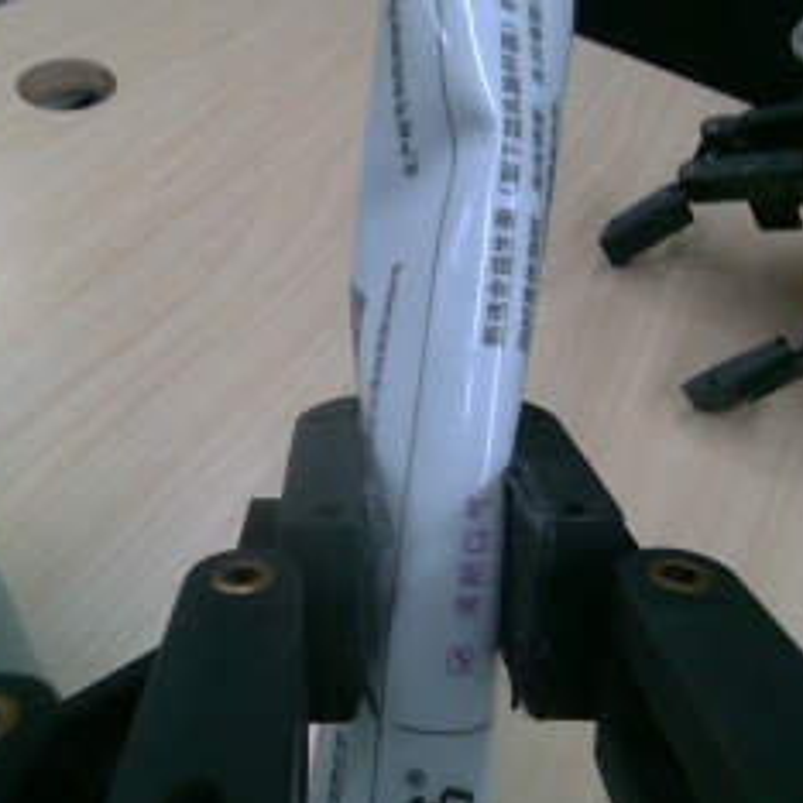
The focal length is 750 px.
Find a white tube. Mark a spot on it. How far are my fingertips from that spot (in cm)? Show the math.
Where the fingertips would meet: at (414, 461), depth: about 11.4 cm
White tube: at (468, 53), depth: about 8.7 cm
Ahead = object depth - fingertip depth = 8.7 - 11.4 = -2.7 cm
Right of the fingertips: about 0.4 cm
Down from the fingertips: about -4.9 cm
Distance = sqrt(ahead^2 + right^2 + down^2) = sqrt((-2.7)^2 + 0.4^2 + (-4.9)^2) = 5.6 cm
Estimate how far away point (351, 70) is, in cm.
42.4
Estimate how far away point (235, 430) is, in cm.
27.1
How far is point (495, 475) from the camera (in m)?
0.088
